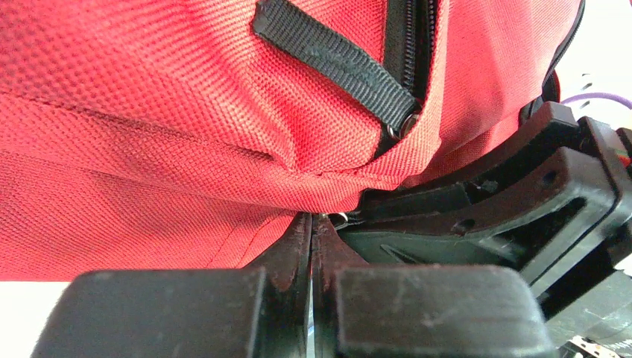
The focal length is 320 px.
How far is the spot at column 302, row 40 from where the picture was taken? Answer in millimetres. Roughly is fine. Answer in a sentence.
The spot at column 302, row 40 lies at roughly 91 millimetres from the camera.

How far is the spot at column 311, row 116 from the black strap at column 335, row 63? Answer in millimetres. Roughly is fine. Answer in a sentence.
Taking depth into account, the spot at column 311, row 116 and the black strap at column 335, row 63 are 18 millimetres apart.

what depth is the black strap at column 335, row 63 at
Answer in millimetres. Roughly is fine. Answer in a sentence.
The estimated depth of the black strap at column 335, row 63 from the camera is 94 millimetres.

